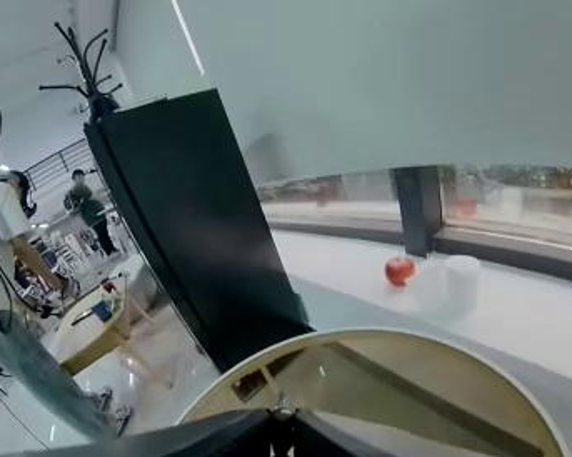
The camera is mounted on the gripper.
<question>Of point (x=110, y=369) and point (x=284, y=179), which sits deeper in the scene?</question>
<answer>point (x=110, y=369)</answer>
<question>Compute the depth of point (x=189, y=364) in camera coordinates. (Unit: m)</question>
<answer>1.227 meters</answer>
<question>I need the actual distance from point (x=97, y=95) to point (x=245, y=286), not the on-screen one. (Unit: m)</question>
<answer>1.038 meters</answer>
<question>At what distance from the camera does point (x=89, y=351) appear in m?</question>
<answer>0.828 meters</answer>
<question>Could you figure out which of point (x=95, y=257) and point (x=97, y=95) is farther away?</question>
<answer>point (x=95, y=257)</answer>
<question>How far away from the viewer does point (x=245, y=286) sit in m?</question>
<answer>0.843 meters</answer>
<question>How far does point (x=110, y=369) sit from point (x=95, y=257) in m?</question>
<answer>3.358 meters</answer>
